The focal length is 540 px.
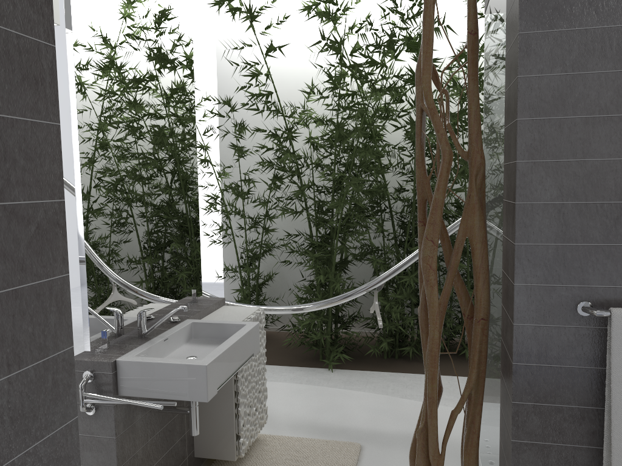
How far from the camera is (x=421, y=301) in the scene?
2.03 meters

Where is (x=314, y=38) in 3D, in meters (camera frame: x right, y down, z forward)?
(0.04, -2.14, 5.92)

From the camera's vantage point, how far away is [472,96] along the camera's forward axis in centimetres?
185

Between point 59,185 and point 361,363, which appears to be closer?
point 59,185

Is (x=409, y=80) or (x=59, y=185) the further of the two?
(x=409, y=80)

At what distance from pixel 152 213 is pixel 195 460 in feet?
4.39

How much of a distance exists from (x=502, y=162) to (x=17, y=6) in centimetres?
172

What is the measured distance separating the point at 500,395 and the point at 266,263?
4.36 metres

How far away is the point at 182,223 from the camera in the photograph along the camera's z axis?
118 inches

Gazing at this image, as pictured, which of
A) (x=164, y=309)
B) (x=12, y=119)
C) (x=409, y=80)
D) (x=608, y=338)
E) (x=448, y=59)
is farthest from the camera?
(x=448, y=59)

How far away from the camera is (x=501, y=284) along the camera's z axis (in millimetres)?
2101

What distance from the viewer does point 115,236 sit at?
2.37m

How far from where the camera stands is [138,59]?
2.55m

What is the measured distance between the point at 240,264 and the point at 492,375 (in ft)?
14.1

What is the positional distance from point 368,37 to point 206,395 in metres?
4.73

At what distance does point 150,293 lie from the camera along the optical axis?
266 cm

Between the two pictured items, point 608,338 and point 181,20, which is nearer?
point 608,338

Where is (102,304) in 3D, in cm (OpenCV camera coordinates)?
(-88, 30, 228)

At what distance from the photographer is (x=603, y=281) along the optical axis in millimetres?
1704

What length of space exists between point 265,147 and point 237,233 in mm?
1278

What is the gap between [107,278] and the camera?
231 centimetres

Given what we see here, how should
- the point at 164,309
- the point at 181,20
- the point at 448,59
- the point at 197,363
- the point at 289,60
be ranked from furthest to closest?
the point at 289,60
the point at 448,59
the point at 181,20
the point at 164,309
the point at 197,363

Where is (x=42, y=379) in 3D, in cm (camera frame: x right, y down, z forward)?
(-45, 25, 90)
